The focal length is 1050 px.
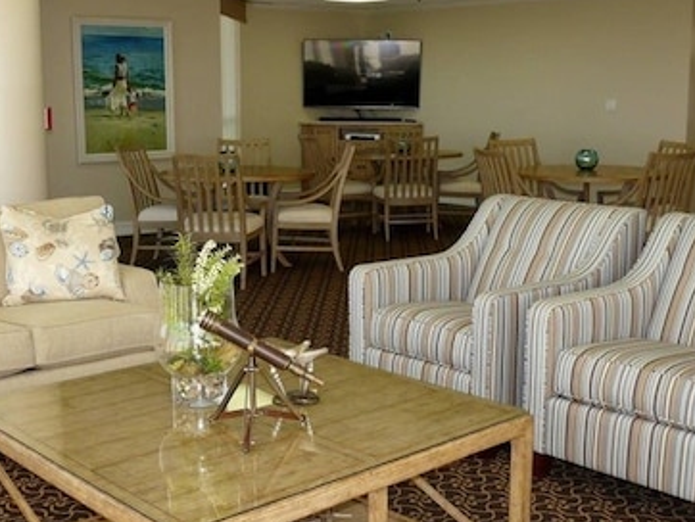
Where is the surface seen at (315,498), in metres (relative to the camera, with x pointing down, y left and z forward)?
(0.54, 0.07, 2.35)

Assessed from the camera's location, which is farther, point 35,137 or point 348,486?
point 35,137

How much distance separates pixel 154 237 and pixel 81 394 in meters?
6.51

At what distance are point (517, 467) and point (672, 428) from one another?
0.71m

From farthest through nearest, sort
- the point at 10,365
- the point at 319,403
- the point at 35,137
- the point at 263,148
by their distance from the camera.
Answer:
the point at 263,148, the point at 35,137, the point at 10,365, the point at 319,403

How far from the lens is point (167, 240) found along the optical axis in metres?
8.65

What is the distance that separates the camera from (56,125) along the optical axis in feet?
30.5

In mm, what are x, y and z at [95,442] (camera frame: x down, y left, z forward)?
(464, 645, 2662)

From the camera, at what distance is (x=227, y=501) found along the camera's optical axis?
7.53ft

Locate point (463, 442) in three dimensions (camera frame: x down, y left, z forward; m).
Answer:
(0.47, -0.30, 2.70)

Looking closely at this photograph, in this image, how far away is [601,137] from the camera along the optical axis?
1074 centimetres

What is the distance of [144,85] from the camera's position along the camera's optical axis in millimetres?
9800

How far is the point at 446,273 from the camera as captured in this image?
14.7 ft

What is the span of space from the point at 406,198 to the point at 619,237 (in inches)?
208

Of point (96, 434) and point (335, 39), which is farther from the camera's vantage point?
point (335, 39)

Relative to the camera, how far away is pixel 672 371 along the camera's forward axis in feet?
10.9

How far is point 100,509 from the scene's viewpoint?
7.59ft

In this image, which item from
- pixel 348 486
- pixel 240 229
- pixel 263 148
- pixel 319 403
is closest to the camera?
pixel 348 486

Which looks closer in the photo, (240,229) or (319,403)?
(319,403)

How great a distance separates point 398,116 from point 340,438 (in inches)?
397

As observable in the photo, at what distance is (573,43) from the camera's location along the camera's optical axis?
35.6 ft

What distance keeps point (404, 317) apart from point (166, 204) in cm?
446

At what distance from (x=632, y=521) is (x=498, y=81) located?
28.4 feet
